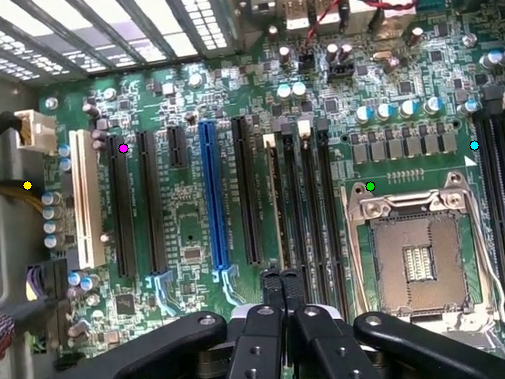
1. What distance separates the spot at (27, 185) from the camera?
22.4 centimetres
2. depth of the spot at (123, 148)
23.0 centimetres
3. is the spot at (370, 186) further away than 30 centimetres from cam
No
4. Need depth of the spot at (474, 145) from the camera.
21.0 centimetres
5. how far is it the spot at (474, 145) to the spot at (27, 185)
27.5 centimetres
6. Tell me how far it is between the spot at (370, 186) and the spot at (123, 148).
15.7 centimetres
